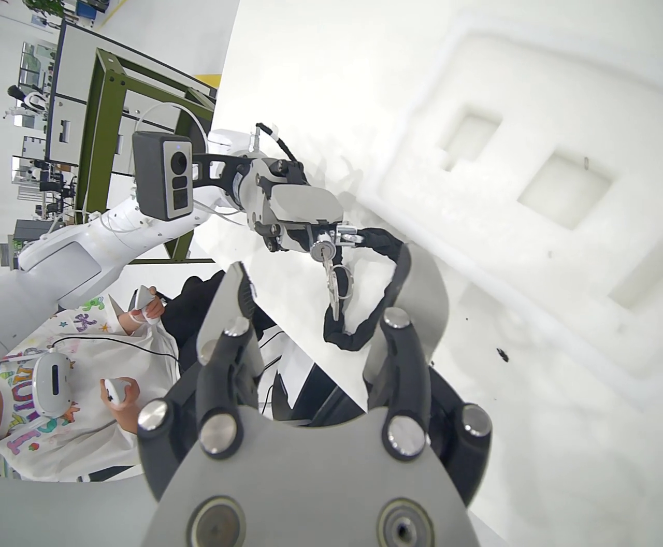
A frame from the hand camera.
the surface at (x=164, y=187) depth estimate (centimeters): 19.0
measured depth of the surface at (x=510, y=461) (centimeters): 23.8
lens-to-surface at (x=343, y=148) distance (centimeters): 34.4
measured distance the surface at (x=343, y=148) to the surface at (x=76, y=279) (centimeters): 45.0
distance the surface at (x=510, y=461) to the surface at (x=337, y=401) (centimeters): 54.4
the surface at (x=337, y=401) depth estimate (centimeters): 72.2
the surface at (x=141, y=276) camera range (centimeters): 265.9
